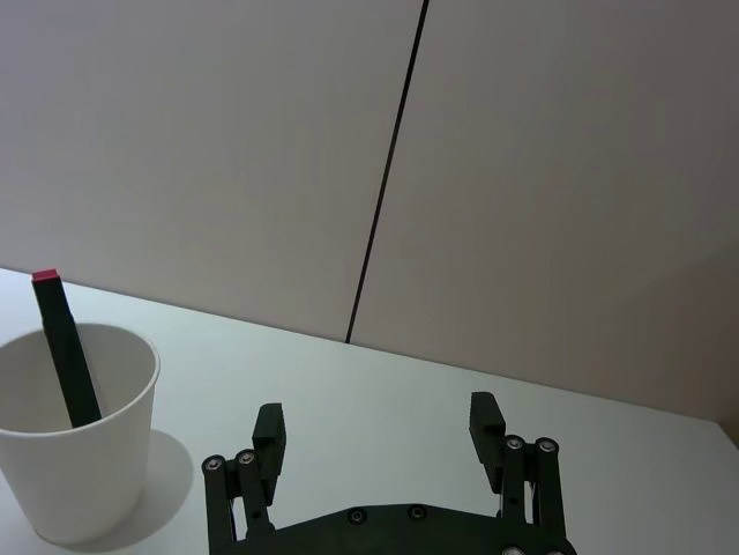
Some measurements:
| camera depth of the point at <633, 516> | 489 mm |
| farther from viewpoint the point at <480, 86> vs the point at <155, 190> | the point at <155, 190> |
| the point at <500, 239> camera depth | 540 mm |
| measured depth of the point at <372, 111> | 476 mm |
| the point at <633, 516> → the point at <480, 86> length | 486 mm |
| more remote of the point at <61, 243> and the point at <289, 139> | the point at <61, 243> |
